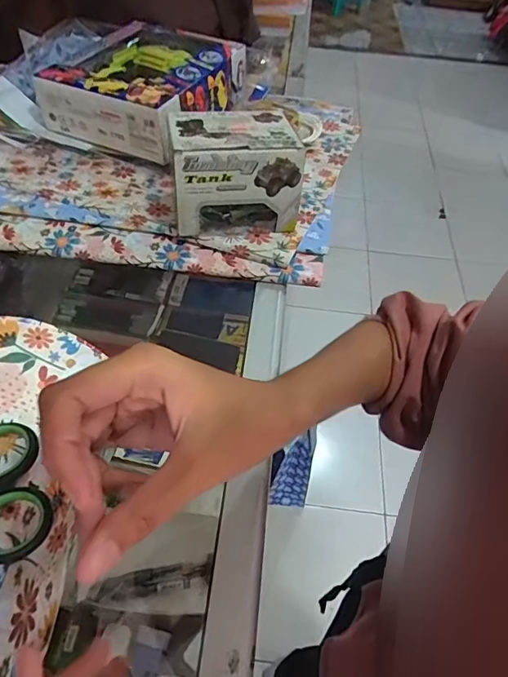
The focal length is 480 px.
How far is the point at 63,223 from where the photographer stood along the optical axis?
0.473m

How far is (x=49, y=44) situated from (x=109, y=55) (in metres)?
0.138

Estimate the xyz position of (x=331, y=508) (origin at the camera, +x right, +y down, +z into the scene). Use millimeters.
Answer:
(224, 495, 1384)

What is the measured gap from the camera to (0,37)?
4.423ft

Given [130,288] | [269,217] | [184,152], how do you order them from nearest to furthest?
1. [184,152]
2. [269,217]
3. [130,288]

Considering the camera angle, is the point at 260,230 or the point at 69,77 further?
the point at 69,77

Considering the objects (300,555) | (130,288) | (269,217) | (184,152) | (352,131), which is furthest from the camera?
(300,555)

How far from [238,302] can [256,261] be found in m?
0.243

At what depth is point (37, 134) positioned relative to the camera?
568 millimetres

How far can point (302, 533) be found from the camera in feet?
4.401

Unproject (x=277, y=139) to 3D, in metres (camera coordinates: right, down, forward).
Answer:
(0.021, -0.177, 0.423)

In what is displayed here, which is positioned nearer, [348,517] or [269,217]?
[269,217]

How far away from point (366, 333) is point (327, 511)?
1.119 metres

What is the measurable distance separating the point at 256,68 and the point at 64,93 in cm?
28.2

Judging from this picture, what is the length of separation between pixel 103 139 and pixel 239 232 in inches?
8.57

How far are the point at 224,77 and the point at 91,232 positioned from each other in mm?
265

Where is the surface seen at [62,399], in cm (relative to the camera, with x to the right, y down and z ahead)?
(-7.1, 2.2, 17.5)

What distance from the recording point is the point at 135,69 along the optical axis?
0.578m

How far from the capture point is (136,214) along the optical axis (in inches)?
18.71

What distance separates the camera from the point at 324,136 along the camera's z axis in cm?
61.4

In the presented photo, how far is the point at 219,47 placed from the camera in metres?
0.586

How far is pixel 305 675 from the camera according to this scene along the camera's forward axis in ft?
3.513

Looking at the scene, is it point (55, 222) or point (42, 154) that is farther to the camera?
point (42, 154)
